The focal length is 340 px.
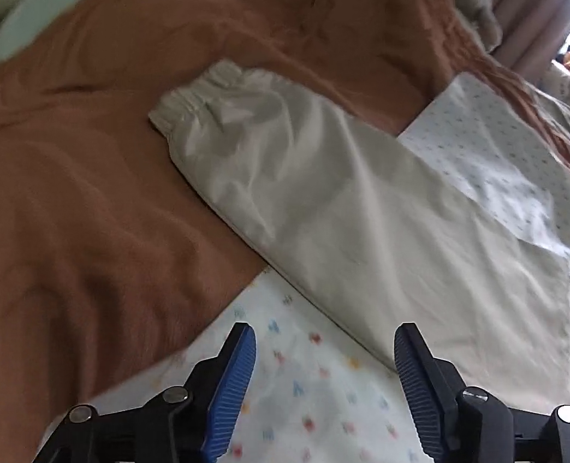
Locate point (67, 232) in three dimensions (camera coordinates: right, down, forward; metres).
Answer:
(-0.135, -0.001, 0.179)

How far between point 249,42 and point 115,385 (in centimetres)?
33.7

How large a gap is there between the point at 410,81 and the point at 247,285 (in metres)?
0.432

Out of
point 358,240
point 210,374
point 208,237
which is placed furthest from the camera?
point 358,240

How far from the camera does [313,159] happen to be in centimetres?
28.1

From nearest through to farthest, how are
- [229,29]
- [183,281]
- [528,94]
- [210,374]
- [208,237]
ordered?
[210,374] → [183,281] → [208,237] → [229,29] → [528,94]

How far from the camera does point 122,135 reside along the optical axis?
0.798ft

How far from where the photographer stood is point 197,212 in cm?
22.6

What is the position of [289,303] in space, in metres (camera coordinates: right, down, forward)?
(0.003, 0.044, 0.206)

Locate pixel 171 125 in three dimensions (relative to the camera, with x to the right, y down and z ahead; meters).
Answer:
(-0.095, -0.088, 0.260)

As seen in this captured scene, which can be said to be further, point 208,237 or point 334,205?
point 334,205

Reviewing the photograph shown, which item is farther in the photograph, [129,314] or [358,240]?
[358,240]

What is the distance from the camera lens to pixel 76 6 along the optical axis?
26.3cm

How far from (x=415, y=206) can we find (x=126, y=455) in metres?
0.310

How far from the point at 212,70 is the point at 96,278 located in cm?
22.5

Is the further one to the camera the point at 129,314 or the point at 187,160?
the point at 187,160

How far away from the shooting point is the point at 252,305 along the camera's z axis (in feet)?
0.646

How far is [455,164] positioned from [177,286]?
0.374m

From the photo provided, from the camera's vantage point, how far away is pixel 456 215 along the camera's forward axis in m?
0.330

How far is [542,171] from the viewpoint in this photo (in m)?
0.445

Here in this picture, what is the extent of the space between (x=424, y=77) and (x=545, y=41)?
983 millimetres

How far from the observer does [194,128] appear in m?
0.256

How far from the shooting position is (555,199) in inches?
17.14
